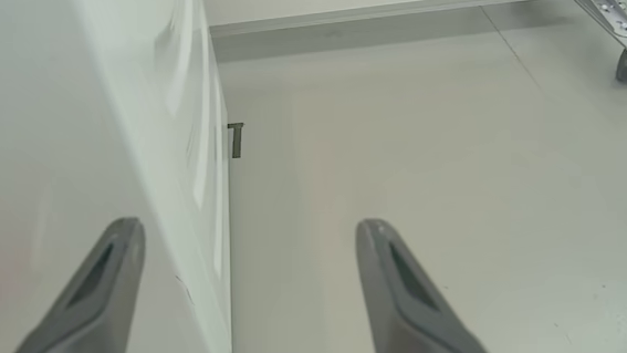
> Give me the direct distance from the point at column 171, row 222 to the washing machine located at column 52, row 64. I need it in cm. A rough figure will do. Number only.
12
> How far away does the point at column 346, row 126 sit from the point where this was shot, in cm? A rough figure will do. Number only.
76
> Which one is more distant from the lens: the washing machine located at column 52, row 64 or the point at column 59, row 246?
point at column 59, row 246
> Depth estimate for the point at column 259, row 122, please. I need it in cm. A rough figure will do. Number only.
78
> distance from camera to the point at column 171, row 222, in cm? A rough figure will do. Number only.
31
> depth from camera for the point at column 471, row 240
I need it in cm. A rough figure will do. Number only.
61
